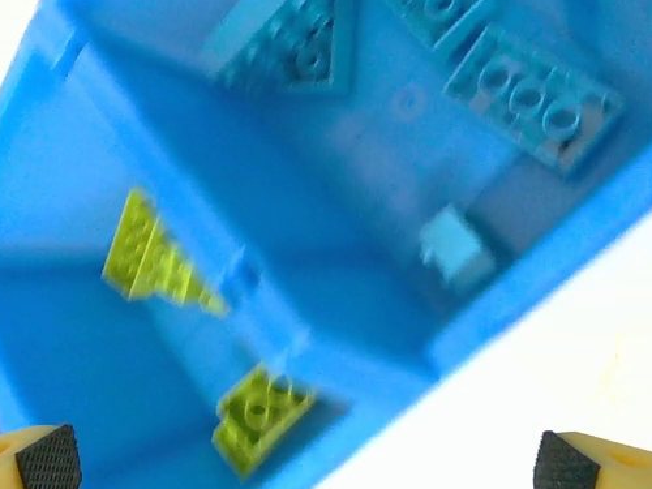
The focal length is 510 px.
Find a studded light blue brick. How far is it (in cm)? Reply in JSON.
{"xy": [550, 107], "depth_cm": 20.6}
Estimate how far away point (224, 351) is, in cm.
31.9
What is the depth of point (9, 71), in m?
0.24
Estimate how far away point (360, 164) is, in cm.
26.8
